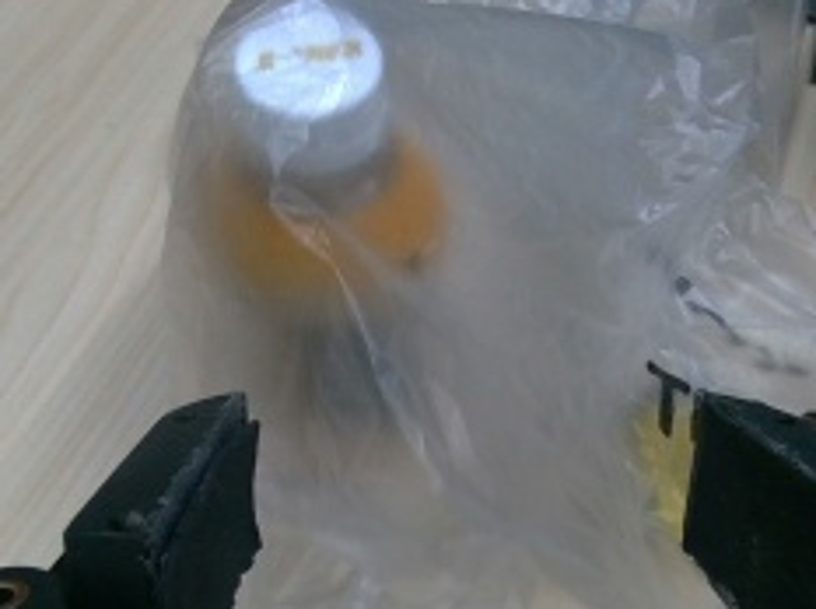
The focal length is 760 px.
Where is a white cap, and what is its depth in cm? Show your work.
Location: (306, 61)
Edge pixels: (242, 94), (381, 78)
Size in the image = √((381 - 242)² + (94 - 78)²) = 140 px
Physical size ≈ 2.7 cm
Depth = focal length · physical size / size in the image = 760 · 2.7 / 140 = 14.7 cm
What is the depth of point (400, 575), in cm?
26.2
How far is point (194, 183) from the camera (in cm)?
16.8
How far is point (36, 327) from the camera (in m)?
0.308
